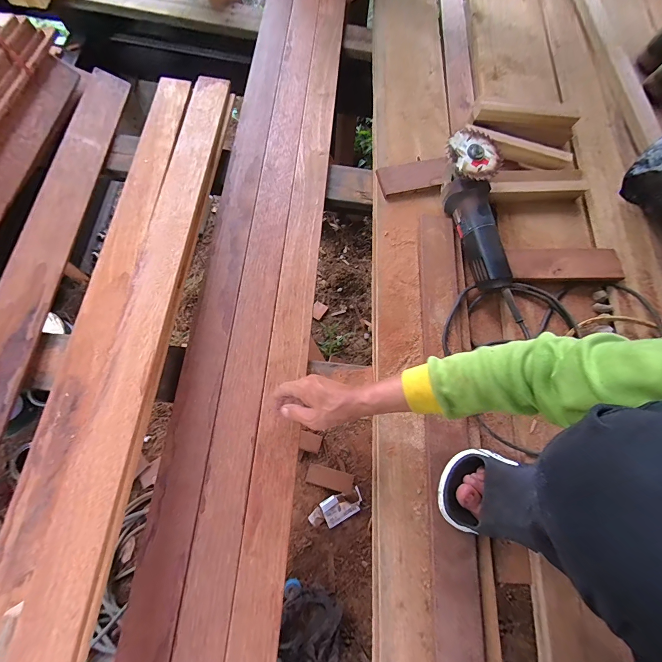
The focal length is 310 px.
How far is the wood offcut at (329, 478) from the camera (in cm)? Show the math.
Edges: (306, 472), (353, 486)
Actual size ≈ 18.0 cm
Apparent size = √((353 - 306)² + (486 - 472)²) = 49 px
Depth = focal length · actual size / apparent size = 310 · 18.0 / 49 = 113.9 cm
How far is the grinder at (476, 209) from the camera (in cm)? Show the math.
Edges: (465, 128), (481, 290)
Actual size ≈ 29.2 cm
Apparent size = √((481 - 465)² + (290 - 128)²) = 163 px
Depth = focal length · actual size / apparent size = 310 · 29.2 / 163 = 55.5 cm
